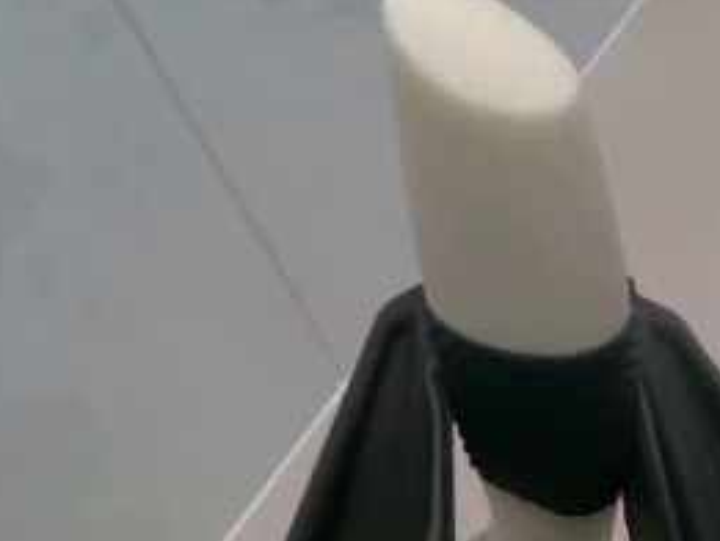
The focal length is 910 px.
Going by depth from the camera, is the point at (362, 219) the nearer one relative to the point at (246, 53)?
No

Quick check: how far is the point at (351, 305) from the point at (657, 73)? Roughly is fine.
16 inches

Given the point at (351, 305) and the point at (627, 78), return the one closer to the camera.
The point at (351, 305)

